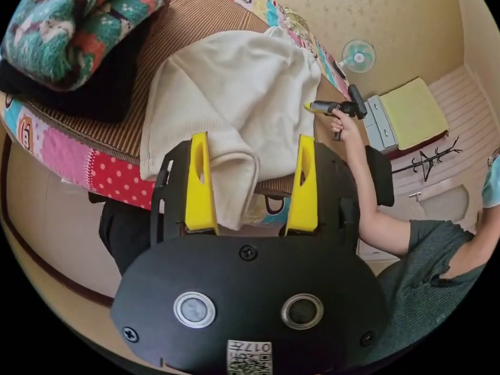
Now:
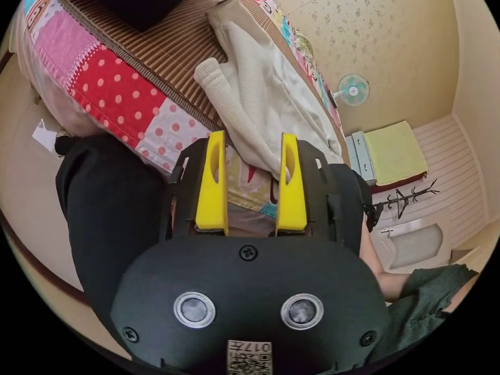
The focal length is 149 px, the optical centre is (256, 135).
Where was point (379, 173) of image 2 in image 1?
[400, 136]
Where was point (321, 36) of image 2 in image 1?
[312, 8]
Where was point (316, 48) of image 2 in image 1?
[311, 20]
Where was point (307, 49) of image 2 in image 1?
[300, 26]
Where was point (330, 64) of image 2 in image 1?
[329, 34]
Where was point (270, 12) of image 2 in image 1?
[250, 1]
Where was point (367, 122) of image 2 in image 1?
[380, 85]
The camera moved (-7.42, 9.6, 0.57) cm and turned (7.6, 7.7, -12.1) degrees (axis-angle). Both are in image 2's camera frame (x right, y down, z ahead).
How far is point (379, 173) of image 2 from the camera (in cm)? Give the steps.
In image 1: (400, 136)
Lens distortion: too large to triangulate
Depth: about 181.6 cm
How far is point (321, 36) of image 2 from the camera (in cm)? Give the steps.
In image 1: (312, 8)
Lens distortion: too large to triangulate
Depth: about 136.7 cm
